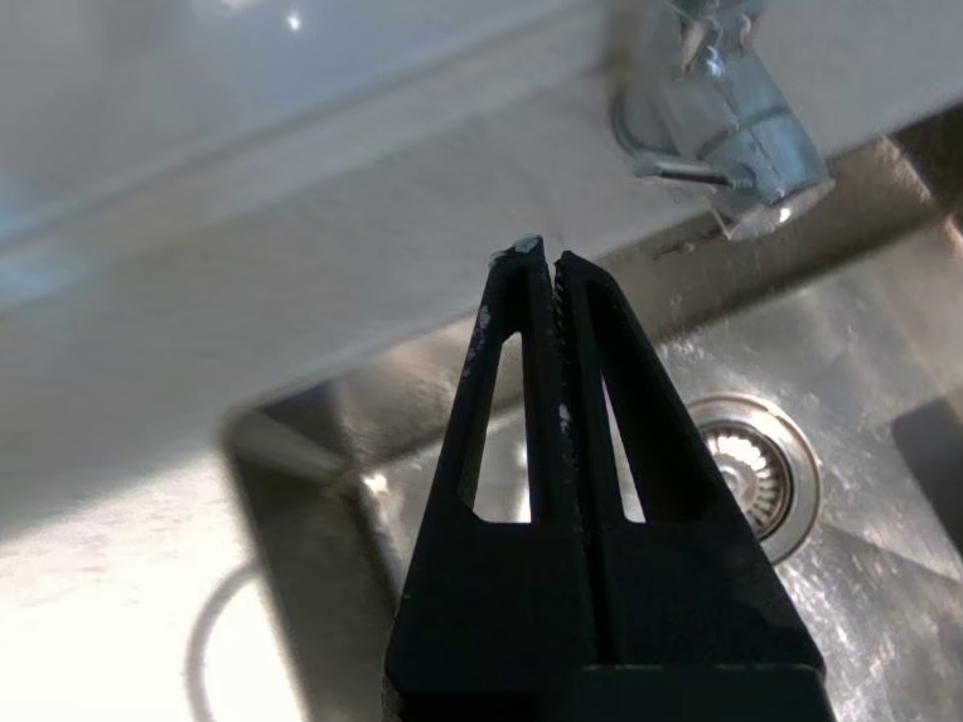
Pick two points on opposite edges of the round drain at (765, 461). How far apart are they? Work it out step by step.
Real size ≈ 10.4 cm
Opposite edges: (731, 396), (805, 536)
Size in pixels = √((805 - 731)² + (536 - 396)²) = 158 px
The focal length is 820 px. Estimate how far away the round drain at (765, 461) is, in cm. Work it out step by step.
Distance from the camera = focal length × real size / size in pixels = 820 × 10.4 / 158 = 54.0 cm
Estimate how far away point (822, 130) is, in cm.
39.5
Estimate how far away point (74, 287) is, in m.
0.396
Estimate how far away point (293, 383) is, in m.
0.378
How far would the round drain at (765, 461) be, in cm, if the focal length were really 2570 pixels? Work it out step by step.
Distance from the camera = focal length × real size / size in pixels = 2570 × 10.4 / 158 = 169.2 cm
